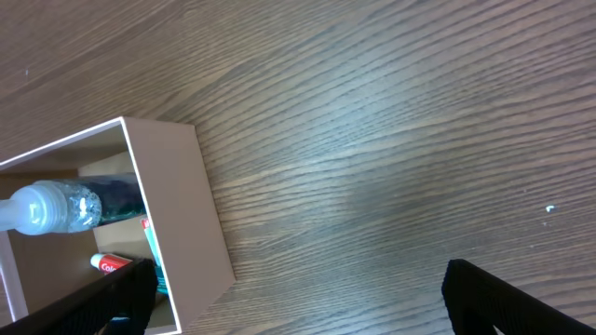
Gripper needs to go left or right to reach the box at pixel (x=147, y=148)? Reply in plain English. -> Looks like left.
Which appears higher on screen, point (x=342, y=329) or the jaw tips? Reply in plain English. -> The jaw tips are higher in the picture.
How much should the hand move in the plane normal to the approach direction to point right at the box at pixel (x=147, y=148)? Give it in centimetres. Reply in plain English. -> Move the gripper 13.1 cm to the left and 2.5 cm down.
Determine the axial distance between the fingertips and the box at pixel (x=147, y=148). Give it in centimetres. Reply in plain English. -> About 17.5 cm.
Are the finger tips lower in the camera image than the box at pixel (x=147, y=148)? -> Yes.
